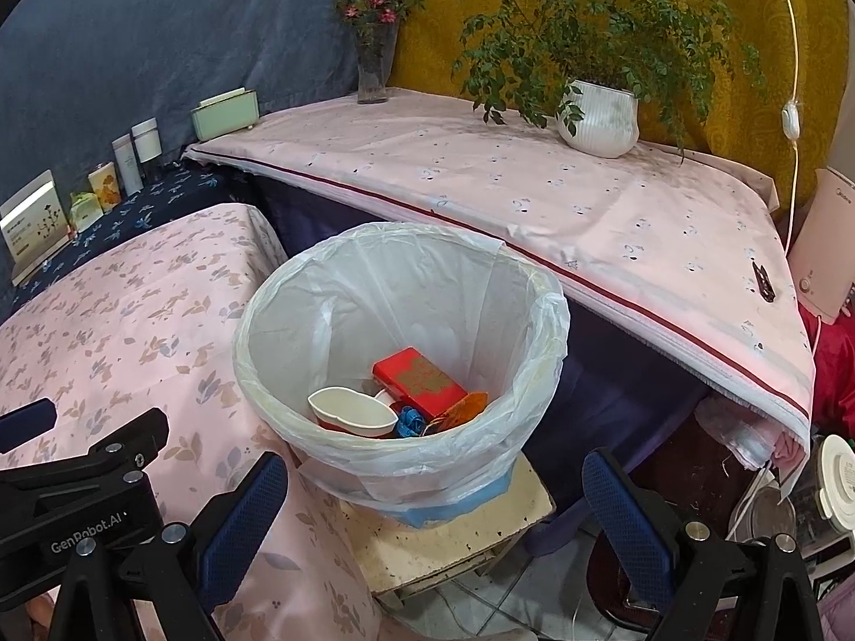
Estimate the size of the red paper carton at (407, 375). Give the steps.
Real size ≈ 8.8 cm
Edge pixels: (386, 358), (448, 408)
Apparent size = √((448 − 386)² + (408 − 358)²) = 80 px
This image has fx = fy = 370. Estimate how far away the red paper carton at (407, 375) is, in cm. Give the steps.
Distance = focal length × real size / apparent size = 370 × 8.8 / 80 = 40.7 cm
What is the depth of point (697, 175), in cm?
54.7
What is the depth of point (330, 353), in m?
0.386
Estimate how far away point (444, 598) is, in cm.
73.6
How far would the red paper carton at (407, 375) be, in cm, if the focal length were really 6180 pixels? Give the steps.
Distance = focal length × real size / apparent size = 6180 × 8.8 / 80 = 679.8 cm
